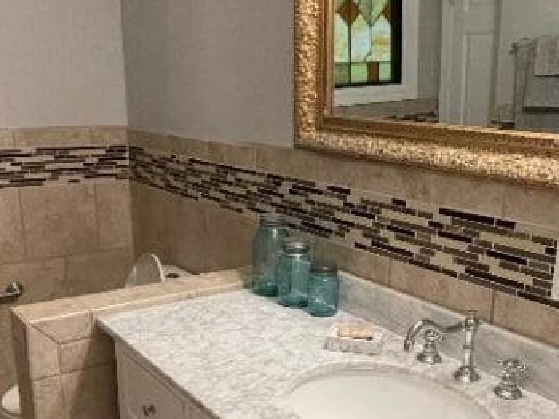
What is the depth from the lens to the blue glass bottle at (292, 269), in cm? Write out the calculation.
Opposite edges: (294, 239), (294, 307)
Actual size across the line of sight: about 16.7 cm
Apparent size = 307 - 239 = 68 px
Focal length: about 650 px
Depth = focal length * actual size / apparent size = 650 * 16.7 / 68 = 159.6 cm
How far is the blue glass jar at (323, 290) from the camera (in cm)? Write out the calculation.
Opposite edges: (327, 263), (321, 317)
Actual size across the line of sight: about 13.1 cm
Apparent size = sqrt((327 - 321)^2 + (317 - 263)^2) = 54 px
Depth = focal length * actual size / apparent size = 650 * 13.1 / 54 = 157.7 cm
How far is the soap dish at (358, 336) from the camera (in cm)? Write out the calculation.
Opposite edges: (326, 335), (384, 342)
Actual size across the line of sight: about 12.6 cm
Apparent size = sqrt((384 - 326)^2 + (342 - 335)^2) = 58 px
Depth = focal length * actual size / apparent size = 650 * 12.6 / 58 = 141.2 cm
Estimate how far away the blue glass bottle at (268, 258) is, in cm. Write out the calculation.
Opposite edges: (275, 214), (258, 295)
Actual size across the line of sight: about 21.2 cm
Apparent size = sqrt((275 - 258)^2 + (295 - 214)^2) = 83 px
Depth = focal length * actual size / apparent size = 650 * 21.2 / 83 = 166.0 cm
